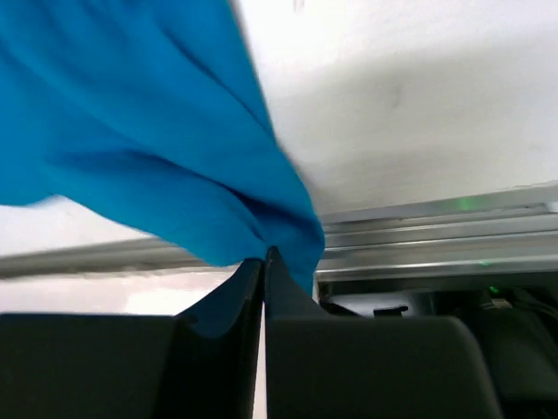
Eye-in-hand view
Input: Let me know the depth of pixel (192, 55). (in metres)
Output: 0.159 metres
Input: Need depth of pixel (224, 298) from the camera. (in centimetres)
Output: 9.1 centimetres
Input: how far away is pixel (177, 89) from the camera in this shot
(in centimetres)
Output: 16.7 centimetres
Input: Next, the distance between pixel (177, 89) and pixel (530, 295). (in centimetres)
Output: 21.7 centimetres
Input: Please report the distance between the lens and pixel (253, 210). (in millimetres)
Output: 190 millimetres
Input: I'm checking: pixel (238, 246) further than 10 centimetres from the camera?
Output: yep
